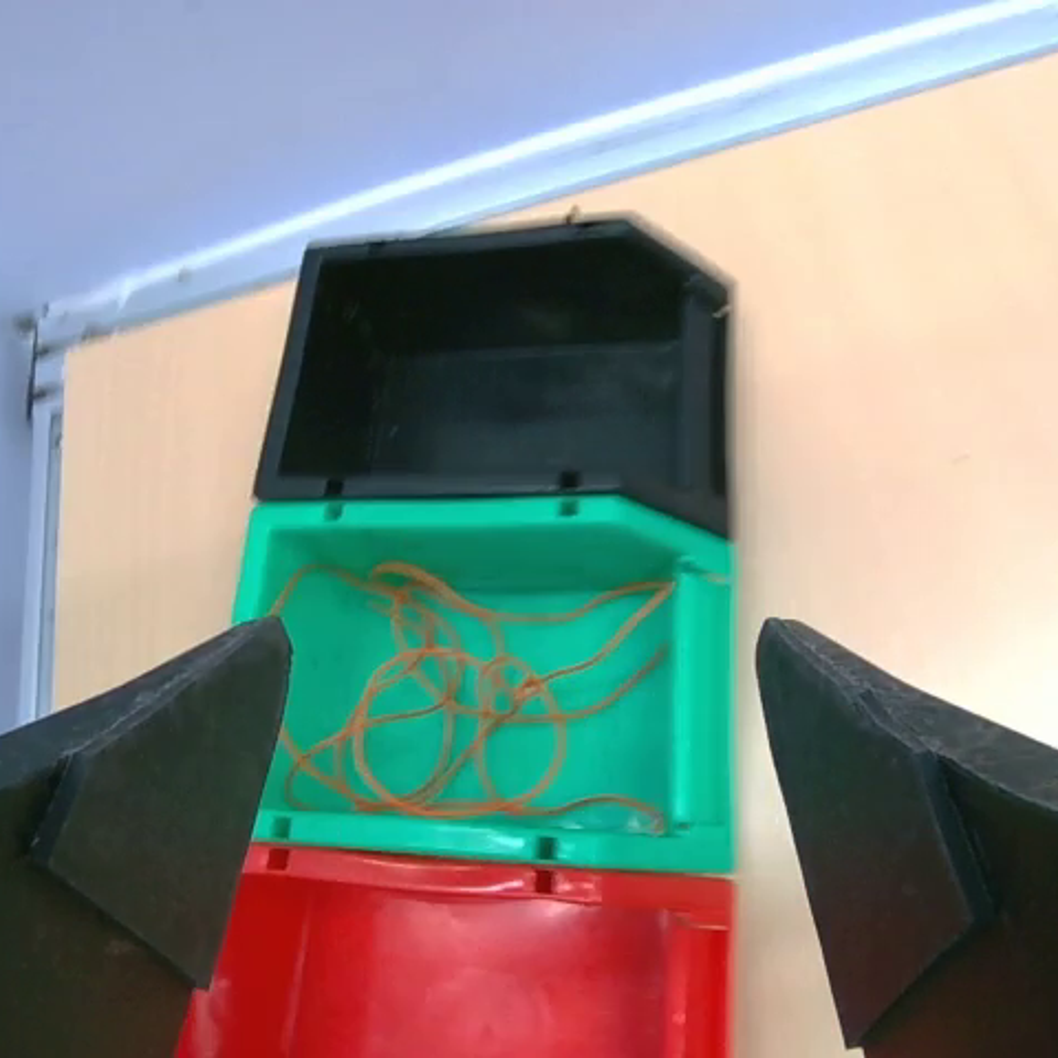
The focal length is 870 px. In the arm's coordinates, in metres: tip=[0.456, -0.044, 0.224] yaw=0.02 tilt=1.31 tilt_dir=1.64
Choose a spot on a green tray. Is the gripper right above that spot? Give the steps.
Green tray: pixel (532, 556)
Spot straight below the gripper: (651, 792)
Error right in the image ~ -0.036 m
Error up in the image ~ 0.083 m
Image right, in the arm's axes = (cos(yaw), sin(yaw)) = (cos(0.02), sin(0.02)) = (1.000, 0.020)
Image up, in the arm's axes = (-sin(yaw), cos(yaw)) = (-0.020, 1.000)
Move = error right * image right + error up * image up = -0.036 * (1.000, 0.020) + 0.083 * (-0.020, 1.000) = (-0.038, 0.082) m
Goal = tip + move = (0.456, -0.044) + (-0.038, 0.082) = (0.418, 0.038) m
Length of the move = sqrt((-0.038)**2 + 0.082**2) = 0.090 m
Lined up (within 0.02 m)? 0.090 >= 0.02, so no
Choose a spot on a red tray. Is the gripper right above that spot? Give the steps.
Red tray: pixel (360, 953)
Spot straight below the gripper: (651, 792)
Error right in the image ~ -0.118 m
Error up in the image ~ -0.058 m
Image right, in the arm's axes = (cos(yaw), sin(yaw)) = (cos(0.02), sin(0.02)) = (1.000, 0.020)
Image up, in the arm's axes = (-sin(yaw), cos(yaw)) = (-0.020, 1.000)
Move = error right * image right + error up * image up = -0.118 * (1.000, 0.020) + (-0.058) * (-0.020, 1.000) = (-0.117, -0.060) m
Goal = tip + move = (0.456, -0.044) + (-0.117, -0.060) = (0.339, -0.104) m
Length of the move = sqrt((-0.117)**2 + (-0.060)**2) = 0.131 m
Lined up (within 0.02 m)? 0.131 >= 0.02, so no
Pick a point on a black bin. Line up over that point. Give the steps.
Black bin: pixel (521, 362)
Spot straight below the gripper: (651, 792)
Error right in the image ~ -0.051 m
Error up in the image ~ 0.200 m
Image right, in the arm's axes = (cos(yaw), sin(yaw)) = (cos(0.02), sin(0.02)) = (1.000, 0.020)
Image up, in the arm's axes = (-sin(yaw), cos(yaw)) = (-0.020, 1.000)
Move = error right * image right + error up * image up = -0.051 * (1.000, 0.020) + 0.200 * (-0.020, 1.000) = (-0.055, 0.199) m
Goal = tip + move = (0.456, -0.044) + (-0.055, 0.199) = (0.401, 0.155) m
Length of the move = sqrt((-0.055)**2 + 0.199**2) = 0.206 m
Lined up before the move (within 0.02 m)? 0.206 >= 0.02, so no
